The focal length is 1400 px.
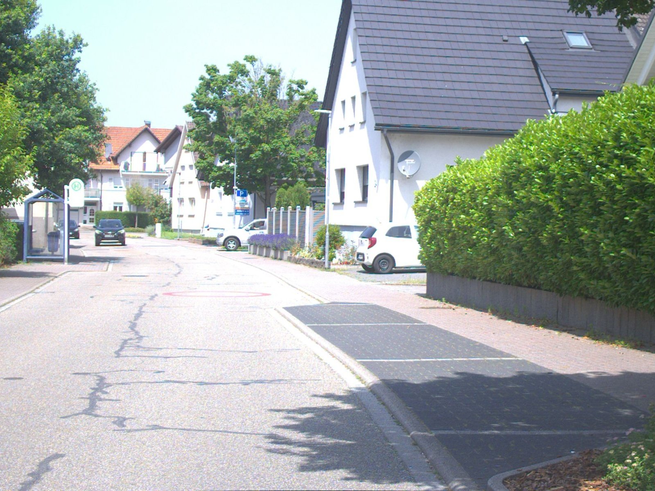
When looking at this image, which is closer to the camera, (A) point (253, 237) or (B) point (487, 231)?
(B) point (487, 231)

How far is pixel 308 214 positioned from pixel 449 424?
4596 centimetres

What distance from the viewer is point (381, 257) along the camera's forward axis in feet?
134

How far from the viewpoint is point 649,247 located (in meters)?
16.7

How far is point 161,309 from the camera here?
2505 centimetres

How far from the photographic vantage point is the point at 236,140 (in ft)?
257

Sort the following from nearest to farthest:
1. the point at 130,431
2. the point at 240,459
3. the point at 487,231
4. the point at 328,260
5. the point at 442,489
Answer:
1. the point at 442,489
2. the point at 240,459
3. the point at 130,431
4. the point at 487,231
5. the point at 328,260

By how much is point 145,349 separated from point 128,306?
9149mm

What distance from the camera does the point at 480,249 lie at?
25.0 m

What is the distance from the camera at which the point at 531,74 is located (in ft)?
150

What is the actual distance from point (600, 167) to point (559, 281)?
3483 millimetres

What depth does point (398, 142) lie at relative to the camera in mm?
43825

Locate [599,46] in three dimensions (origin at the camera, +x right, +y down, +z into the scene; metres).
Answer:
(9.09, -6.61, 47.00)

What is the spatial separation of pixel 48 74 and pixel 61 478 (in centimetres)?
4280

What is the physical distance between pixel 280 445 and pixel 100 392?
11.7 ft

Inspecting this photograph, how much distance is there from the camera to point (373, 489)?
827 centimetres

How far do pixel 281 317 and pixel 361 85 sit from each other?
26819 mm

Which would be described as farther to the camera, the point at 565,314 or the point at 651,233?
the point at 565,314

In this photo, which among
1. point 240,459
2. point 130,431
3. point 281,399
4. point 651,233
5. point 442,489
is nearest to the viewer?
point 442,489

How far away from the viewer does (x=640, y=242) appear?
55.1 feet

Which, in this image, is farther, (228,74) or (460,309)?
(228,74)

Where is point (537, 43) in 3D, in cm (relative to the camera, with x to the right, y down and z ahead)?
(702, -671, 4694)

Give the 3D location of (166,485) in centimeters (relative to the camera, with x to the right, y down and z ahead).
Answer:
(-94, 140, 823)
